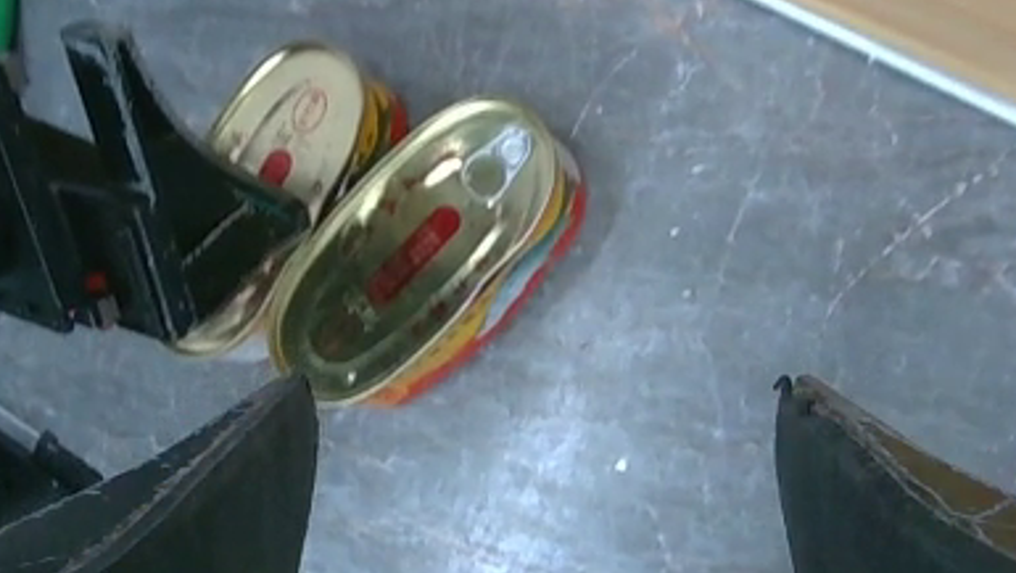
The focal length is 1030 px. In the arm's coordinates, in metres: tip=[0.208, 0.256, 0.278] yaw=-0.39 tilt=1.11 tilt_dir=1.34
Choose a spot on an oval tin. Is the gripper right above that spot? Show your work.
Oval tin: pixel (444, 238)
Going straight down, the gripper lands at: (759, 469)
Offset right in the picture ~ -0.114 m
Offset up in the picture ~ 0.089 m
Picture right, in the arm's axes = (cos(yaw), sin(yaw)) = (cos(-0.39), sin(-0.39)) = (0.925, -0.380)
Picture up, in the arm's axes = (-sin(yaw), cos(yaw)) = (0.380, 0.925)
Move = offset right * picture right + offset up * picture up = -0.114 * (0.925, -0.380) + 0.089 * (0.380, 0.925) = (-0.072, 0.126) m
New position = tip + move = (0.208, 0.256) + (-0.072, 0.126) = (0.136, 0.382) m
Length of the move = sqrt((-0.072)**2 + 0.126**2) = 0.145 m
Lined up (within 0.02 m)? 0.145 >= 0.02, so no
